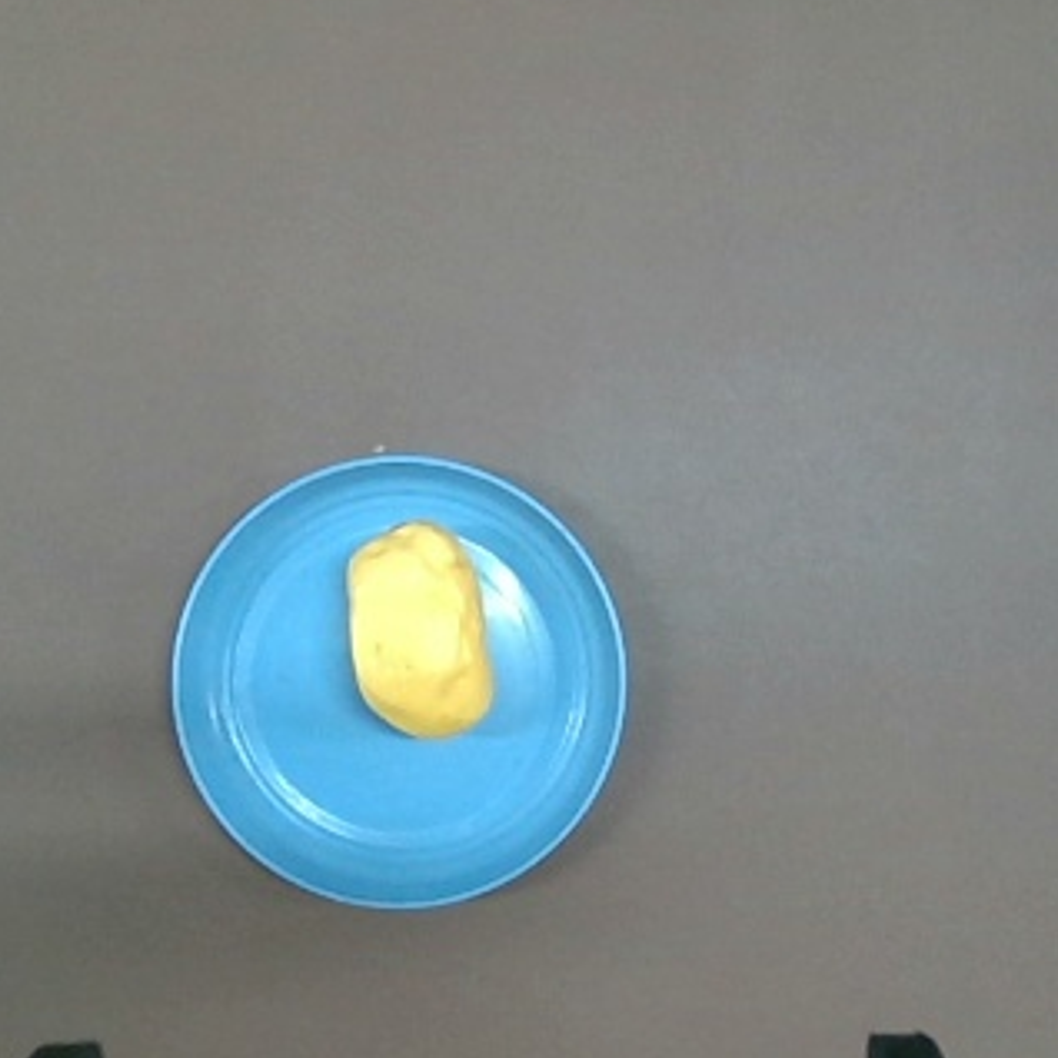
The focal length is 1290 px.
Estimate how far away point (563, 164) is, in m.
0.581
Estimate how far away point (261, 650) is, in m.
0.572
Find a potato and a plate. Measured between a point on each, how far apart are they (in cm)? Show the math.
Potato: pixel (414, 630), depth: about 53.6 cm
Plate: pixel (261, 756), depth: about 57.0 cm
Offset across the image: about 9.2 cm
Depth offset = 57.0 - 53.6 = 3.4 cm
Straight-line distance = sqrt(offset across the image^2 + depth offset^2) = sqrt(9.2^2 + 3.4^2) = 9.8 cm
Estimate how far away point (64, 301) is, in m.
0.576
